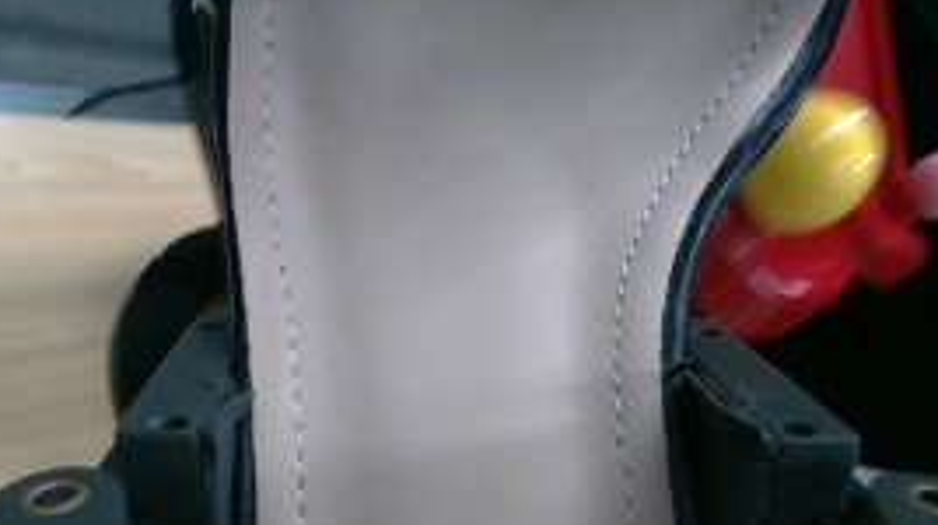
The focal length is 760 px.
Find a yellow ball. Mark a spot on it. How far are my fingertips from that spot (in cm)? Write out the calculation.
Where the fingertips would meet: at (475, 421), depth ≈ 11.2 cm
Yellow ball: at (817, 176), depth ≈ 17.1 cm
Ahead = object depth - fingertip depth = 17.1 - 11.2 = 5.9 cm
Right of the fingertips ≈ 8.4 cm
Down from the fingertips ≈ -5.2 cm
Total distance = √(ahead² + right² + down²) = √(5.9² + 8.4² + (-5.2)²) = 11.5 cm
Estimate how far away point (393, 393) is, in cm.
9.3
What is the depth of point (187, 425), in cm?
7.8
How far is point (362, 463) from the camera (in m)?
0.091
